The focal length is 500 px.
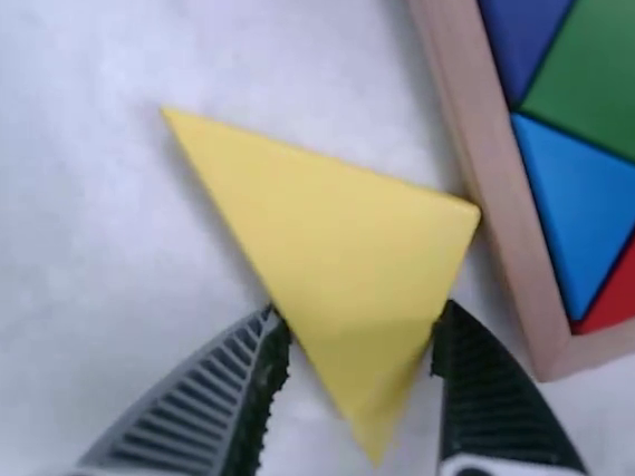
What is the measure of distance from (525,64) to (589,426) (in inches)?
3.94

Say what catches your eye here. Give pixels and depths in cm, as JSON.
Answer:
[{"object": "light blue triangle", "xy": [584, 207], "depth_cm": 11.3}]

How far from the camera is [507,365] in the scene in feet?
0.335

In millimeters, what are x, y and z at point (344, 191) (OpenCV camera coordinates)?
(6, -11, 115)

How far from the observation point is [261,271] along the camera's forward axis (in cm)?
12.0

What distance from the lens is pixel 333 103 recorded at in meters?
0.117

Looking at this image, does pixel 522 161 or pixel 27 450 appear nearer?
pixel 522 161

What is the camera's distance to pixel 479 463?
76mm

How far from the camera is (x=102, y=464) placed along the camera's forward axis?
81mm

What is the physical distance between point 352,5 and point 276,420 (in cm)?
10.3

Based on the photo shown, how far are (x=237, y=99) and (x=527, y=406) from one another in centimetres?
8.7

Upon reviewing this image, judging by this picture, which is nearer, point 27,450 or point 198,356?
point 198,356

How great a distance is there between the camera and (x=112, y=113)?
0.112m

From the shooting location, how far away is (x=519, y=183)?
0.371 feet

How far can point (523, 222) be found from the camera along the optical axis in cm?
11.5

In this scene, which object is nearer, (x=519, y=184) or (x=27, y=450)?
(x=519, y=184)

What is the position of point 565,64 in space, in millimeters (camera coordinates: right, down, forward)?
(51, -36, 104)

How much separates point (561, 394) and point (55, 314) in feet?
0.439
